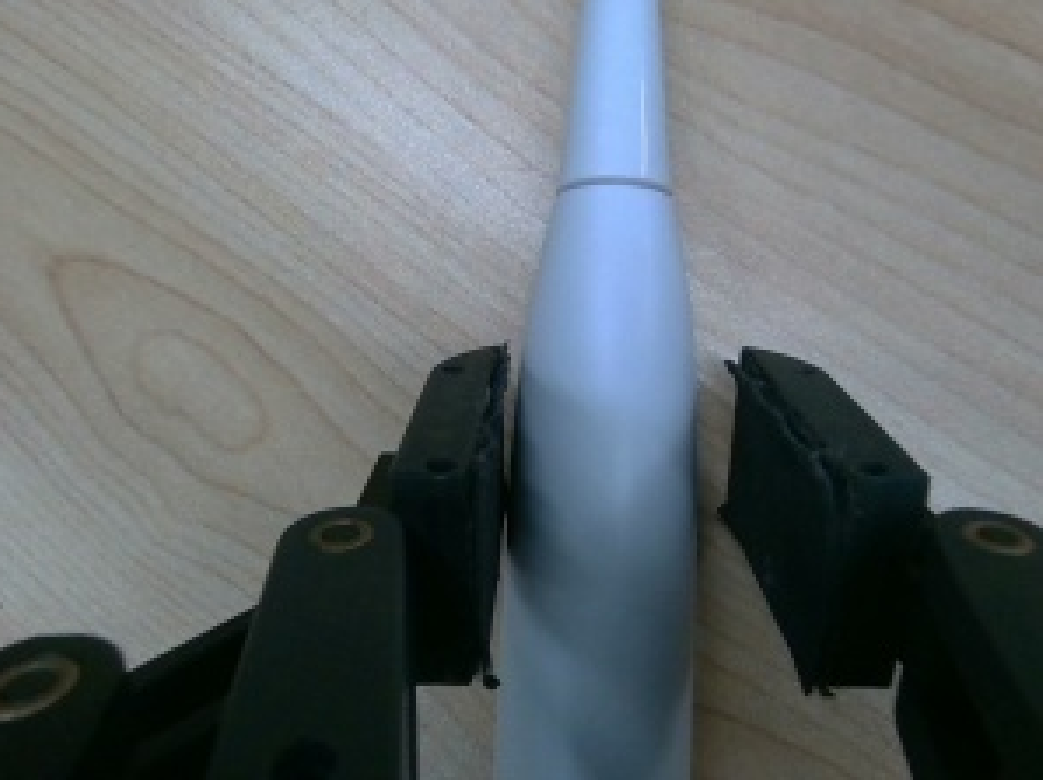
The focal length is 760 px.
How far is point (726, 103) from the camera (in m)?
0.12
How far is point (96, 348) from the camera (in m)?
0.12
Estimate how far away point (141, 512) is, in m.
0.12
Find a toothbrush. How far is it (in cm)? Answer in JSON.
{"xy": [600, 578], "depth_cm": 8.0}
